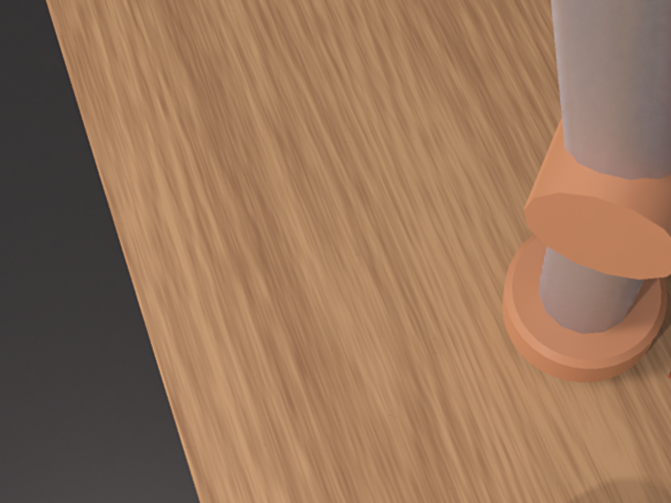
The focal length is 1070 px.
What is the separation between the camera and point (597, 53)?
1.186 ft

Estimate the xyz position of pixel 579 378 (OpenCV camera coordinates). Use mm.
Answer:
(142, 74, 614)

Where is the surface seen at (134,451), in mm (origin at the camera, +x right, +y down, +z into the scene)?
(-293, 292, 1567)

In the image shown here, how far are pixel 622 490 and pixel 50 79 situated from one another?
1466 millimetres

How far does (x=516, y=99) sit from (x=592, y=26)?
35.6 cm

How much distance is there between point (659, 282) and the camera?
0.607m

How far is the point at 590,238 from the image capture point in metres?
0.462

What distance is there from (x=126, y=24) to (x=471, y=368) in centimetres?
34.6

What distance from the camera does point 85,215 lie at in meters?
1.729

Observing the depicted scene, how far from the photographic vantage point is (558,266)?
544mm

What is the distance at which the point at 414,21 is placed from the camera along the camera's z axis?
73.5 cm

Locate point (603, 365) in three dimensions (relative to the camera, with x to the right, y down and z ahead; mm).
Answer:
(151, 64, 594)

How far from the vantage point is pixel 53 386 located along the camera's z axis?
1.619m

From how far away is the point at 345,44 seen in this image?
73.3 centimetres

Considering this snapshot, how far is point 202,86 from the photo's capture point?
0.730 m

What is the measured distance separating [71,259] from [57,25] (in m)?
0.980

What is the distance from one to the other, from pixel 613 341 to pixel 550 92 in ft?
0.625
